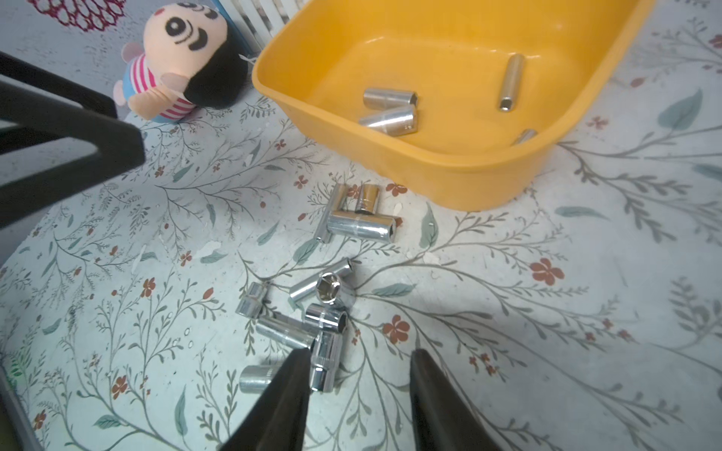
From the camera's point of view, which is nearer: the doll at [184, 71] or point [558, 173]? The nearer one is point [558, 173].
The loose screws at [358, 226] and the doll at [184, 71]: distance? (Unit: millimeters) The distance is about 274 millimeters.
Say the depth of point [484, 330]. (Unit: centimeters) Roughly 13.9 centimeters.
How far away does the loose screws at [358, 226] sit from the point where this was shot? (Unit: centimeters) Roughly 17.8 centimeters from the viewpoint.
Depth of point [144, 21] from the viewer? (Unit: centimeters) Around 54.7 centimeters.
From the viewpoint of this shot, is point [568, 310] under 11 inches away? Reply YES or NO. YES
